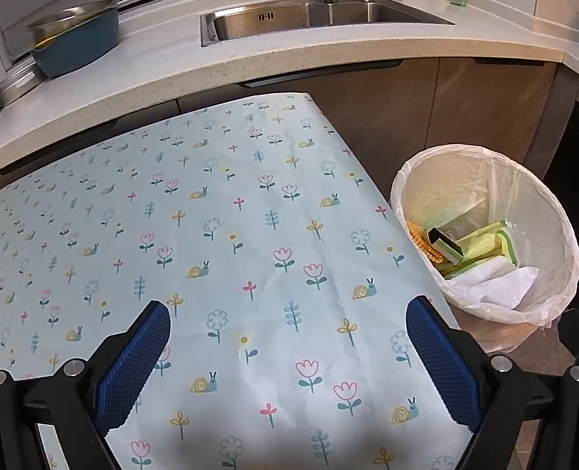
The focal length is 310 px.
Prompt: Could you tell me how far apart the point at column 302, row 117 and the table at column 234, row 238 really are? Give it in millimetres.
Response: 211 mm.

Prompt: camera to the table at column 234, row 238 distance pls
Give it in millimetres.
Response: 278 mm.

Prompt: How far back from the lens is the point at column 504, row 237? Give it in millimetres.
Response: 338 mm.

